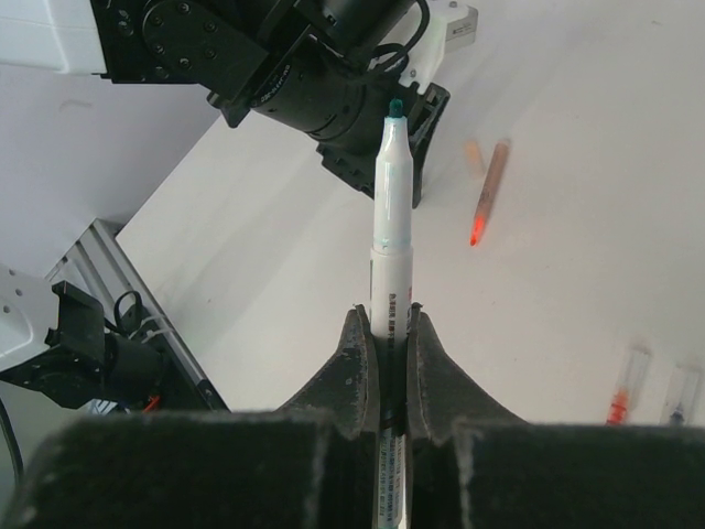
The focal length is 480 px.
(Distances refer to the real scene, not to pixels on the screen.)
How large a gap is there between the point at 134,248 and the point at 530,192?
508 mm

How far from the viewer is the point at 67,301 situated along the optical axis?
1.416ft

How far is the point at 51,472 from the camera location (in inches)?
1.35

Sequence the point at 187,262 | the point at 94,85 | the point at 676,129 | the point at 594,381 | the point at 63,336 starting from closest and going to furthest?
the point at 594,381 < the point at 676,129 < the point at 63,336 < the point at 187,262 < the point at 94,85

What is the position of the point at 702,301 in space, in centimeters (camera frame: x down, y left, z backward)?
(2.5, -23.7, -29.8)

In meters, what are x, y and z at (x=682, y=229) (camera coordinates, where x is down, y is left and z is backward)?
(-0.025, -0.240, -0.322)

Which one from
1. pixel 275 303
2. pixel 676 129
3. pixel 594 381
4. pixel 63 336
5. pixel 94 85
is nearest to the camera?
pixel 594 381

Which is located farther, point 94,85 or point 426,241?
point 94,85

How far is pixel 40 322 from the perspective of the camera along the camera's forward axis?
0.394 m

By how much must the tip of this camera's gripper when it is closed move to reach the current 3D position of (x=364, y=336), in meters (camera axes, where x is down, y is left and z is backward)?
(0.000, 0.011, 0.034)

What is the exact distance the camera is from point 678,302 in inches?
12.02

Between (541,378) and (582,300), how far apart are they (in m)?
0.066

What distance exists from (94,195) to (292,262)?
377mm

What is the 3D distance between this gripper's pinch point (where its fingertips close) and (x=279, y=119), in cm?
19.8

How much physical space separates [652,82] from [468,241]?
8.20 inches

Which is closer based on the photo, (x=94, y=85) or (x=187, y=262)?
(x=187, y=262)

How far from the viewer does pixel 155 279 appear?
604 mm

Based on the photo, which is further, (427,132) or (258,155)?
(258,155)

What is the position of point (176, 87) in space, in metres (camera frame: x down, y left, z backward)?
(-0.249, 0.245, -0.694)

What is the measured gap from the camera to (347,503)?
0.047m

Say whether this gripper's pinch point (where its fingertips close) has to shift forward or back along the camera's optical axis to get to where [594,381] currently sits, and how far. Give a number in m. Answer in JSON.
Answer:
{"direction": "forward", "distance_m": 0.164}

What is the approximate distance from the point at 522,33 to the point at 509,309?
299mm

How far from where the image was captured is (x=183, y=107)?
2.338 feet

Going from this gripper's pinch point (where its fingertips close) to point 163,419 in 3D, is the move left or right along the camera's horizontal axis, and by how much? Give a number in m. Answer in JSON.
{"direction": "left", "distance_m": 0.027}

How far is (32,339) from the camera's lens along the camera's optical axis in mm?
385

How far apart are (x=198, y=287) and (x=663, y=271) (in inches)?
18.26

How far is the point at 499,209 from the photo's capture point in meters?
0.404
